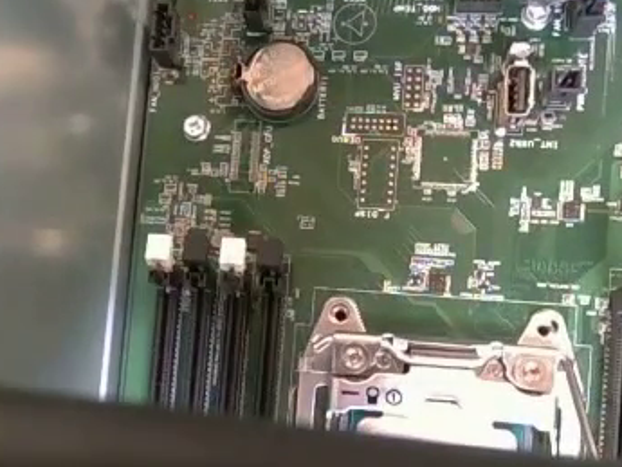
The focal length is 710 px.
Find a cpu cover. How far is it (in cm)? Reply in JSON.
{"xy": [435, 372], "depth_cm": 18.9}
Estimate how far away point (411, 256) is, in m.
0.199
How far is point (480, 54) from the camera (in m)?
0.199
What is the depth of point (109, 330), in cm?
20.4
